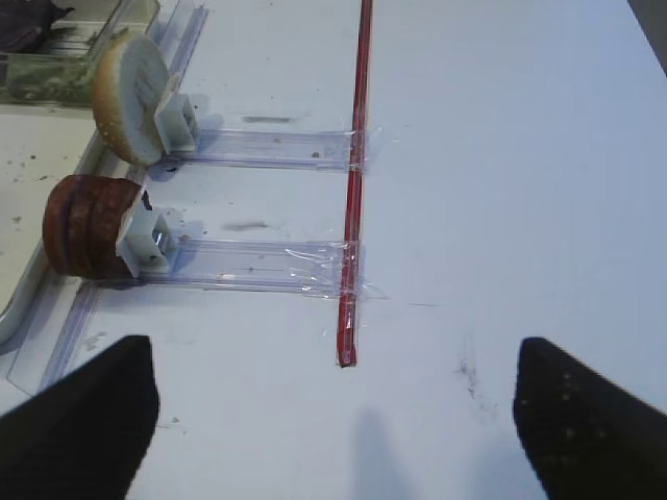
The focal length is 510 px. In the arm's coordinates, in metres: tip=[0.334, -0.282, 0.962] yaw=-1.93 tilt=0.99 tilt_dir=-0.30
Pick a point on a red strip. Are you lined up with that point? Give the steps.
Red strip: pixel (346, 348)
Spot straight below the gripper: (362, 492)
Gap right in the picture: about -0.008 m
Gap up in the picture: about 0.077 m
Picture right, in the arm's axes = (cos(yaw), sin(yaw)) = (cos(-1.93), sin(-1.93)) = (-0.352, -0.936)
Picture up, in the arm's axes = (-sin(yaw), cos(yaw)) = (0.936, -0.352)
Move = gap right * picture right + gap up * picture up = -0.008 * (-0.352, -0.936) + 0.077 * (0.936, -0.352) = (0.075, -0.020) m
Target = tip + move = (0.334, -0.282) + (0.075, -0.020) = (0.409, -0.302) m
Length of the move = sqrt(0.075^2 + (-0.020)^2) = 0.078 m
Lined up (within 0.02 m)? 0.078 >= 0.02, so no
